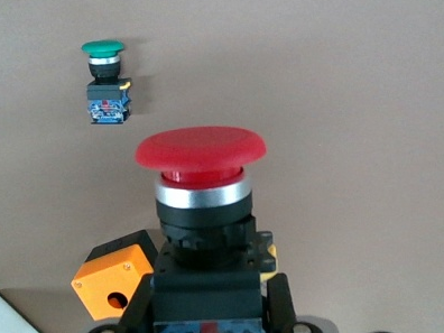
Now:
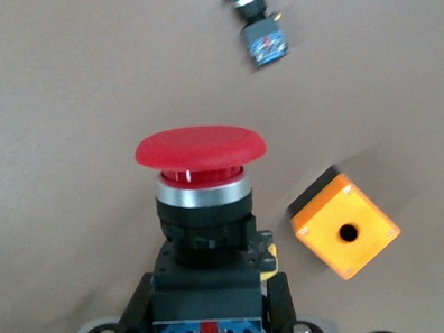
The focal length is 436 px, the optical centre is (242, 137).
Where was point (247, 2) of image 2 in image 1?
[99, 63]
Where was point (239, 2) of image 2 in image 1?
[92, 60]
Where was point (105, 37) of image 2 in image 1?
out of view
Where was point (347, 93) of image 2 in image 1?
hidden
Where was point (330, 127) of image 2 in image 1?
[151, 197]
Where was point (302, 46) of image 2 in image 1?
[147, 118]
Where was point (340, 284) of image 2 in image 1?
hidden
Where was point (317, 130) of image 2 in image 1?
[139, 195]
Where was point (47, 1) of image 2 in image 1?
out of view
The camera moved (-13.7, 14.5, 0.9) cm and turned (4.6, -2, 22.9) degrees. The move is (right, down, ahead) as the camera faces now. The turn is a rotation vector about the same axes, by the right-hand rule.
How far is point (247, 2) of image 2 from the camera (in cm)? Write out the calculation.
Match in image 1: (99, 63)
Lens distortion: small
Without the rotation = (99, 63) rotated by (-4.6, 2, -22.9) degrees = (106, 156)
Shift in y = 156 − 2 = 154 px
Pixels from centre = 156 − 137 = 19 px
Depth = (focal length × move down − pixels from centre × move ahead) / shift = (436 × 14.5 − 19 × 0.9) / 154 = (6322 − 17.1) / 154 = 6304.9 / 154 = 40.9 cm
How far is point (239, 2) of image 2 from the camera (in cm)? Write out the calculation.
Match in image 1: (92, 60)
Lens distortion: small
Without the rotation = (92, 60) rotated by (-4.6, 2, -22.9) degrees = (98, 156)
Shift in y = 156 − 2 = 154 px
Pixels from centre = 156 − 137 = 19 px
Depth = (focal length × move down − pixels from centre × move ahead) / shift = (436 × 14.5 − 19 × 0.9) / 154 = (6322 − 17.1) / 154 = 6304.9 / 154 = 40.9 cm
